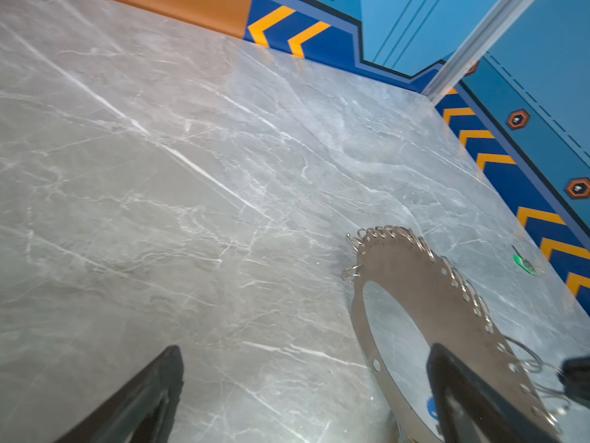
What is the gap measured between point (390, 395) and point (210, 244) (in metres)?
0.204

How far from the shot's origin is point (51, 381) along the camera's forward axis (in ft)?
0.495

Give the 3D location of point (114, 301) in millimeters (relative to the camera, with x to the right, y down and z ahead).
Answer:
(-125, 52, 180)

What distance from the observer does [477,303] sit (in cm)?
14.9

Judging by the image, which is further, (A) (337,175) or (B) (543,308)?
(B) (543,308)

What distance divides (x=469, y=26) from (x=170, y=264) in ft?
2.742

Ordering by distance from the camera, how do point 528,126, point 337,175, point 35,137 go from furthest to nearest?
1. point 528,126
2. point 337,175
3. point 35,137

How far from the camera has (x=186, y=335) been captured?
0.188 meters

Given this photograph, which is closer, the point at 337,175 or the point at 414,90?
the point at 337,175

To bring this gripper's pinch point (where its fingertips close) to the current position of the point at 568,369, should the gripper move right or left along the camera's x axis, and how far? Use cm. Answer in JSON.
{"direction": "right", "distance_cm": 12.7}

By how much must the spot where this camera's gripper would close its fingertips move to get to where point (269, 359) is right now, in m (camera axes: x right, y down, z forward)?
(-0.024, 0.054, 0.107)

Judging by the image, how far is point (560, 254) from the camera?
0.535m

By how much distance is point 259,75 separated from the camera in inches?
15.30

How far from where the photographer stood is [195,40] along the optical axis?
0.364 metres

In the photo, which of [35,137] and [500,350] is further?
[35,137]

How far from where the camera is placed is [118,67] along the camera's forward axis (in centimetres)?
28.2

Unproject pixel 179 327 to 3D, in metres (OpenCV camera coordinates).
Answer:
(-0.084, 0.072, 0.188)

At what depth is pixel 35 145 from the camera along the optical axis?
0.682 ft

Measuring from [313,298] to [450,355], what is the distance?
167mm

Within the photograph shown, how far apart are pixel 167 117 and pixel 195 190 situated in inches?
3.67

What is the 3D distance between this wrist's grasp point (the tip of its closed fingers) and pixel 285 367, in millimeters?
125

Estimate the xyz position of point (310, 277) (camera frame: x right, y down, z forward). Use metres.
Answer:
(0.016, 0.053, 0.252)

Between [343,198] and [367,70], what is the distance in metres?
0.440

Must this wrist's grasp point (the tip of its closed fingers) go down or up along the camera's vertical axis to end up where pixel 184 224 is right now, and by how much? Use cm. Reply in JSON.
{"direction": "up", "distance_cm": 4.7}

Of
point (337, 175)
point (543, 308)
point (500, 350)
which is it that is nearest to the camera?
point (500, 350)

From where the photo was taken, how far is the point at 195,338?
0.620ft

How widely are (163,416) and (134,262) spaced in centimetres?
13.9
